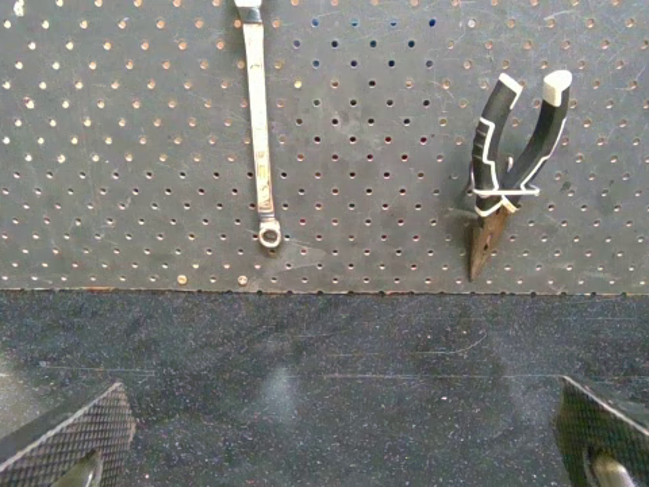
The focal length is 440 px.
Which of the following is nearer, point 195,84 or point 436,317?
point 195,84

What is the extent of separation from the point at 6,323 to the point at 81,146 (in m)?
0.156

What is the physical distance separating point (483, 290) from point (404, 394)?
0.444 feet

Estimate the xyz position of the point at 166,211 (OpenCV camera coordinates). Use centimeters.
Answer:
(-12.6, -2.6, 35.3)

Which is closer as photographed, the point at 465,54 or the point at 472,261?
the point at 465,54

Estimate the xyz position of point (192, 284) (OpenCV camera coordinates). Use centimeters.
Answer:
(-11.4, 3.6, 38.2)

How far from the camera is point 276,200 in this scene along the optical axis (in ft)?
1.134

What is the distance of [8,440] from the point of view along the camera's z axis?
0.073 metres

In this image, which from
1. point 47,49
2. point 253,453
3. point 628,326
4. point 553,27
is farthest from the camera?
point 628,326

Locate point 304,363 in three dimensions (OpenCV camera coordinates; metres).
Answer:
(-0.014, 0.084, 0.309)

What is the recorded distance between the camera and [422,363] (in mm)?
306

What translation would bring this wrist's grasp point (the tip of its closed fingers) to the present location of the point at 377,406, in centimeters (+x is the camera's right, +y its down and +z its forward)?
(3.2, 6.7, 17.9)

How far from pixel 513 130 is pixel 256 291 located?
0.791ft

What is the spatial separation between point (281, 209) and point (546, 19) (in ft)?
0.739

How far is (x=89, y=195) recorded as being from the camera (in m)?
0.350

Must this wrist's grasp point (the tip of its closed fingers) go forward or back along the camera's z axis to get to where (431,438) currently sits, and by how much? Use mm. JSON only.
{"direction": "forward", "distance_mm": 157}

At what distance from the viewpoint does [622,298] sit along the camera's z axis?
36.4cm

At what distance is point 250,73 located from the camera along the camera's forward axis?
30.0cm

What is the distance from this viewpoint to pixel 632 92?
299 millimetres

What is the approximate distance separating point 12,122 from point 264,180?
7.57 inches

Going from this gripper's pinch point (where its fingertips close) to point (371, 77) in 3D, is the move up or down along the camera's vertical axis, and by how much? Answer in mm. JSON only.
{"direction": "up", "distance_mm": 151}

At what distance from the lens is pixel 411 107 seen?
12.24 inches

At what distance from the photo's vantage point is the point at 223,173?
33.8 cm

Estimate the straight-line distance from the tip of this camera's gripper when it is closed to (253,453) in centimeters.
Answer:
17.8

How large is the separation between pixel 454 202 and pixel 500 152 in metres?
0.049

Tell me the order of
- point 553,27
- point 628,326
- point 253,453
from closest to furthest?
1. point 253,453
2. point 553,27
3. point 628,326

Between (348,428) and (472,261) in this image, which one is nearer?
(348,428)
